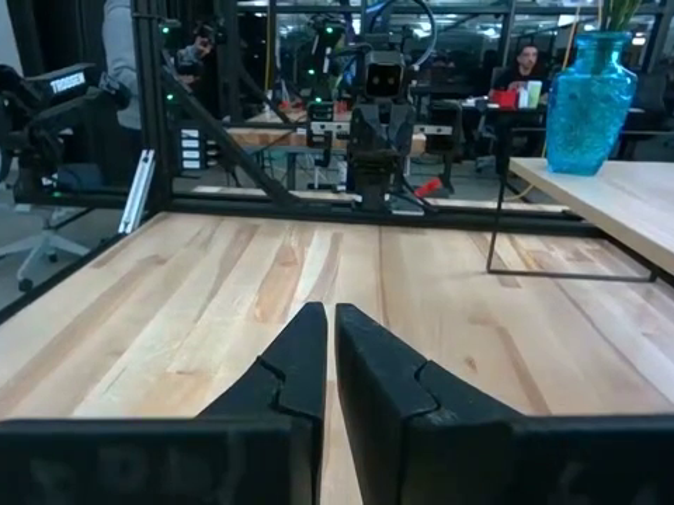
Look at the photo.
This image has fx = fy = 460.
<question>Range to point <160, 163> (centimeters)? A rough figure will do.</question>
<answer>I'd say 73 cm.</answer>
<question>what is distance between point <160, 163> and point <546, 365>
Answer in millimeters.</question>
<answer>Roughly 626 mm.</answer>
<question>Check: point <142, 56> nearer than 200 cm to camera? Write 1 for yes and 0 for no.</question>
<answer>1</answer>
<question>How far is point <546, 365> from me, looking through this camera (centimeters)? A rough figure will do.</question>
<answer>Approximately 42 cm.</answer>
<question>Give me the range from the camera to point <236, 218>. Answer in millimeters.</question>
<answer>It's roughly 761 mm from the lens.</answer>
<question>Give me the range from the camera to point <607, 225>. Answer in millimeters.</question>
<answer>Roughly 340 mm.</answer>
